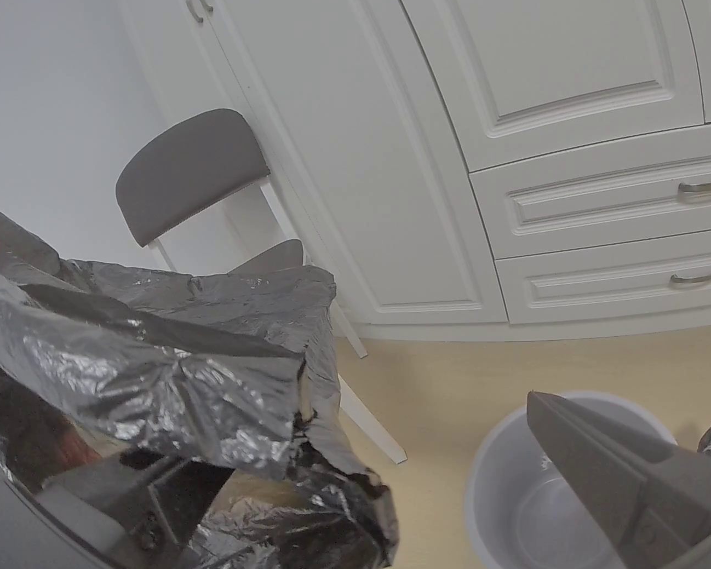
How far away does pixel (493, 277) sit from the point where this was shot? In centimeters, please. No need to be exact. Roughly 55 cm.
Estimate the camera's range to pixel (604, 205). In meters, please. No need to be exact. Depth: 0.34 m.
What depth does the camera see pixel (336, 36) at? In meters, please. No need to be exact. I'd estimate 0.38 m.
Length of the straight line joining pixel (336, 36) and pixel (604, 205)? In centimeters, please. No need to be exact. Approximately 54 cm.
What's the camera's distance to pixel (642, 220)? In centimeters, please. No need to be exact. 32 cm from the camera.
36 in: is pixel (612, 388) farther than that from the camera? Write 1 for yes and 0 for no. 0
